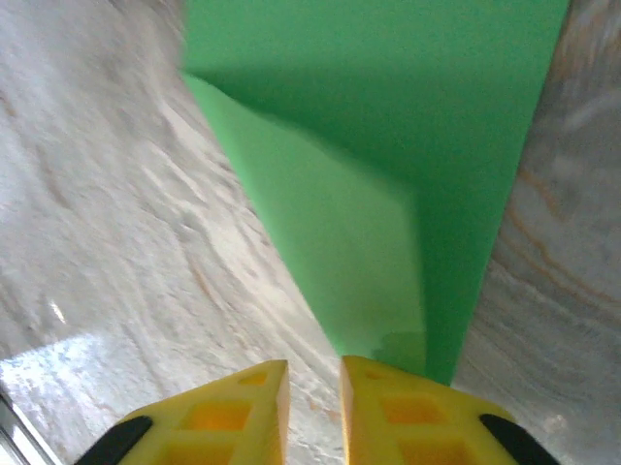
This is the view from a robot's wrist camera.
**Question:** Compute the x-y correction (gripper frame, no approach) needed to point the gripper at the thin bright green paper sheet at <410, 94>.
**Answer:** right 22 mm; up 64 mm

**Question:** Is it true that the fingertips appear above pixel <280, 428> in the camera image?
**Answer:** yes

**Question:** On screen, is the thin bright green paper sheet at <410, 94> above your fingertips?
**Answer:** yes

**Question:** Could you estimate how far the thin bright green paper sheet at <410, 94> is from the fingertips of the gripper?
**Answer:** 71 mm

